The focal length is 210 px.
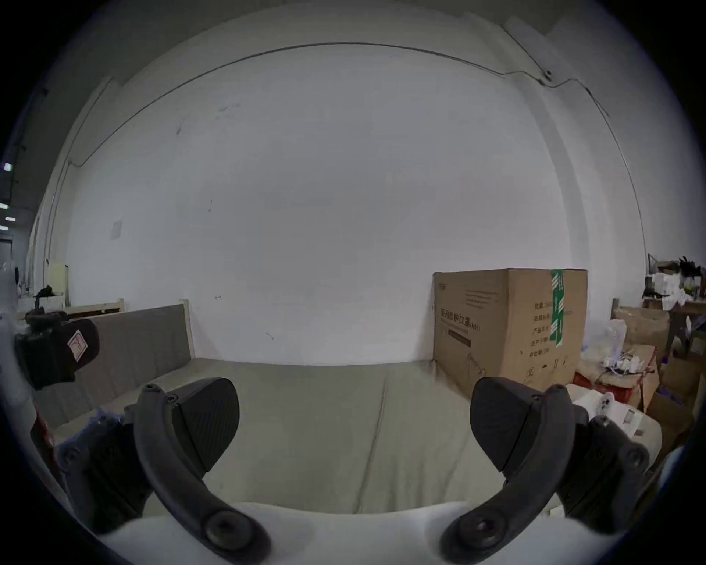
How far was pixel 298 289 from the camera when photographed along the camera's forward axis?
3.594 ft

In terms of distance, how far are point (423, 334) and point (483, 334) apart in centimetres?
49.8

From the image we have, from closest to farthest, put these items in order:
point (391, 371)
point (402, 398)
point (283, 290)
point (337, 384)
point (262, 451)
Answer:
point (262, 451) → point (402, 398) → point (337, 384) → point (391, 371) → point (283, 290)

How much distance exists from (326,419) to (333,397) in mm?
145

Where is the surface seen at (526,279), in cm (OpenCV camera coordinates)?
(53.2, -1.2, 49.9)

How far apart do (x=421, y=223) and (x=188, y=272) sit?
4.840 ft

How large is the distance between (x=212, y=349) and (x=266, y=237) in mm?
784

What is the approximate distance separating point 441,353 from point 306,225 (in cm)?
99.0

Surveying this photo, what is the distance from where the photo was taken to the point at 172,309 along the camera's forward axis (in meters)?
0.918

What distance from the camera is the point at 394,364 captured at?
1.071 m

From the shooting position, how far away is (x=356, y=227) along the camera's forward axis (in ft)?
3.581

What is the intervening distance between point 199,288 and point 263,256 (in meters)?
0.500

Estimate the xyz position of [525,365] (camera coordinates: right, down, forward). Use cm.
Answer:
(57.5, 27.4, 50.4)

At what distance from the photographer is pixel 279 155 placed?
1.070 meters

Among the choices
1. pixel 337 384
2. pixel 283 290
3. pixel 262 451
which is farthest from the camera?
pixel 283 290

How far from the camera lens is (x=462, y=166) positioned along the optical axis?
1.068 metres

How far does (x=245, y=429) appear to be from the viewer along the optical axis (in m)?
0.500

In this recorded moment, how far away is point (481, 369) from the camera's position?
0.623 m

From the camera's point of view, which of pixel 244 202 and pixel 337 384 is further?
pixel 244 202

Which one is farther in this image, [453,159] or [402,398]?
[453,159]

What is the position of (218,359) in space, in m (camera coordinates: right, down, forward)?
(-0.850, 0.483, 1.084)

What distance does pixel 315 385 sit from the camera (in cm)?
85.6

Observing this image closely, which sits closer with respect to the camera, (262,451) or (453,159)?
(262,451)
